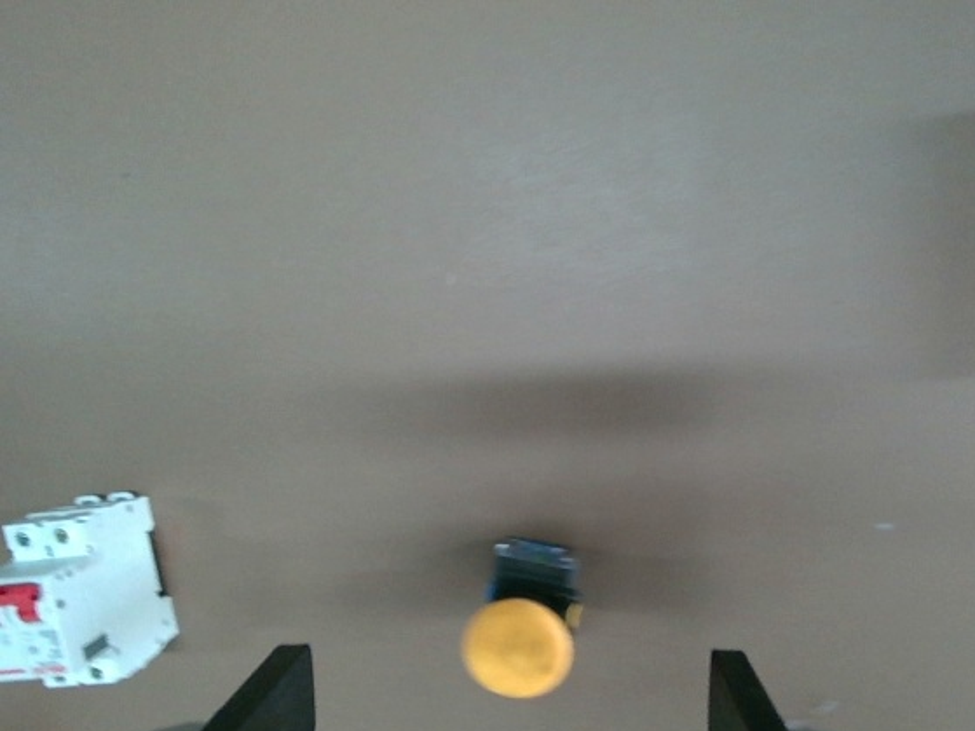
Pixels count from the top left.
Distance from the claw tips to the button near column 517, row 648 is estimated at 8.9 cm.
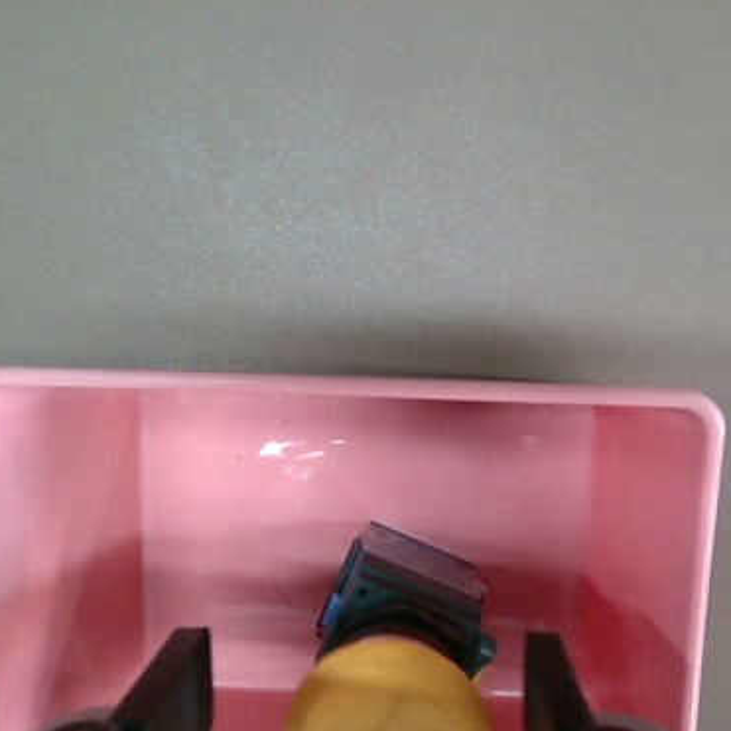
Distance from the claw tips to the pink-red box near column 44, row 507 is estimated at 8.0 cm.
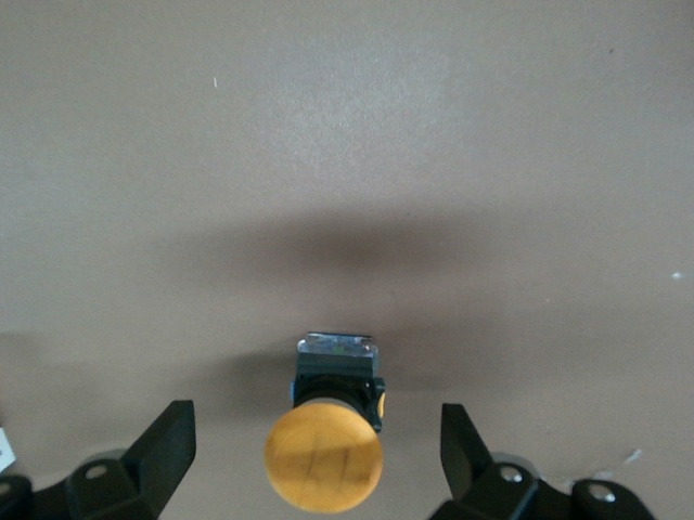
Distance from the claw tips to the yellow button near column 325, row 455 is estimated at 3.0 cm.
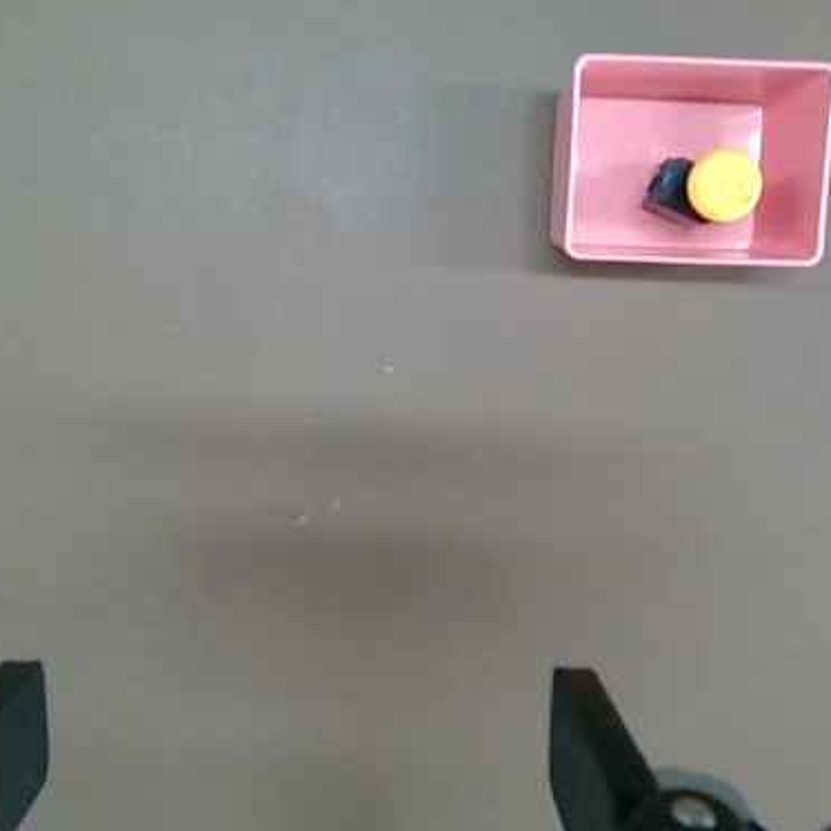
Distance from the claw tips to the button near column 721, row 187 is estimated at 38.7 cm.
